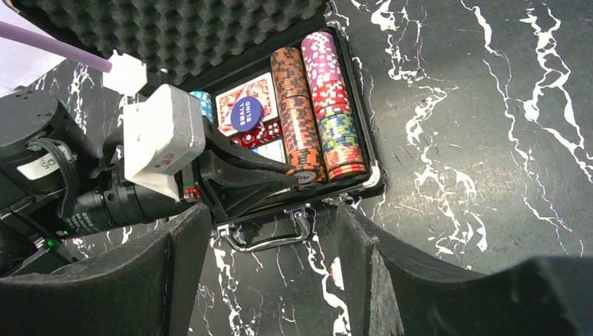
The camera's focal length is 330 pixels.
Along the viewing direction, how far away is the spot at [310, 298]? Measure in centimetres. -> ~36.9 cm
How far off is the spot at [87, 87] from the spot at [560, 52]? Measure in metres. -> ~0.766 m
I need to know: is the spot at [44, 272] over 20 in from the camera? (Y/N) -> N
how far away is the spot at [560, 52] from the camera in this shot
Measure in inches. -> ~12.3 in
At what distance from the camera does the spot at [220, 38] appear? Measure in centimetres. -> ~41.6 cm
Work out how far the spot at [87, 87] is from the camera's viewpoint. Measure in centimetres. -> ~66.2 cm
